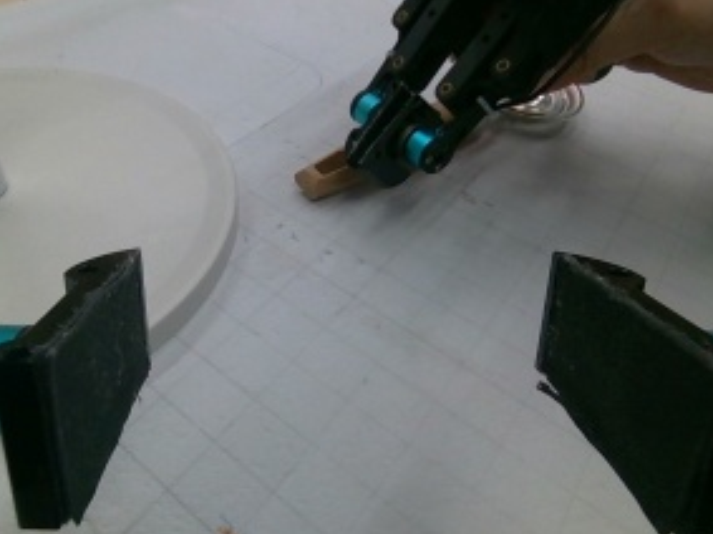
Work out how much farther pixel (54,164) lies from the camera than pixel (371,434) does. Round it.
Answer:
5 centimeters
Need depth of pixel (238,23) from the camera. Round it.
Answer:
37 centimeters
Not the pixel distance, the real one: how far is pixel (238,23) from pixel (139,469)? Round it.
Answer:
32 centimeters
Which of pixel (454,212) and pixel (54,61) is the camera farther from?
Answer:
pixel (54,61)
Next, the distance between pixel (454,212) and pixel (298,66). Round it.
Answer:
15 centimeters
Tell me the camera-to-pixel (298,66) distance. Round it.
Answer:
34 centimeters
